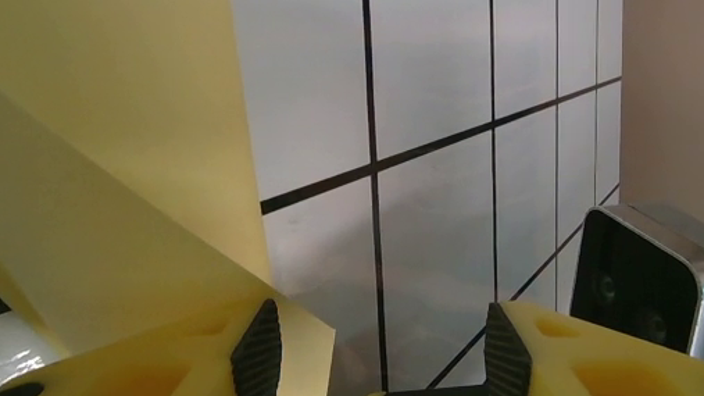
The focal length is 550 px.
In the wrist camera image, the vertical offset of the yellow paper sheet located at (110,45) from the gripper's pointing line is 3.9 cm up.
Laterally, the yellow paper sheet located at (110,45) lies away from the gripper tips by 5.4 cm left.
